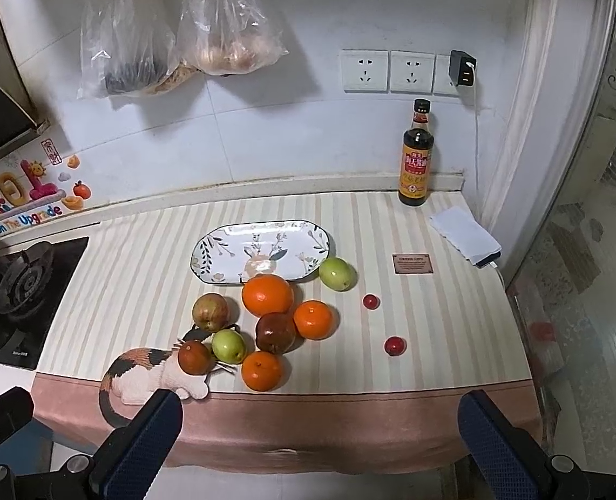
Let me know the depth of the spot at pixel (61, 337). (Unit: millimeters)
About 577 mm.
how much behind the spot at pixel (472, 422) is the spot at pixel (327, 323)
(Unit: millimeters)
Around 421 mm, I think.
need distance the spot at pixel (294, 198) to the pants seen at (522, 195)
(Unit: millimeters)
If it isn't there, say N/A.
N/A
